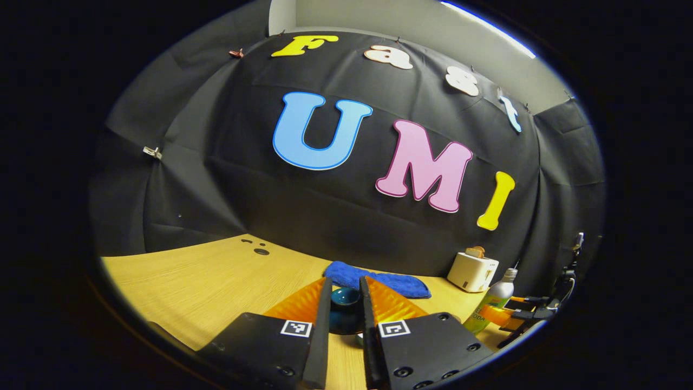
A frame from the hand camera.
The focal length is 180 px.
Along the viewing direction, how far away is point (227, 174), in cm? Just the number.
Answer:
55.4
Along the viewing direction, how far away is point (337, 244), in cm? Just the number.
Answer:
59.9
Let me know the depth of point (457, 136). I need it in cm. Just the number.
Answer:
55.6
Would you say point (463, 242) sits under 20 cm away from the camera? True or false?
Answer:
False.
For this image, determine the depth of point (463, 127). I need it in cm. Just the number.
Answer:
55.8
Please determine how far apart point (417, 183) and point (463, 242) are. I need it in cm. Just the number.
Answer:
35.5
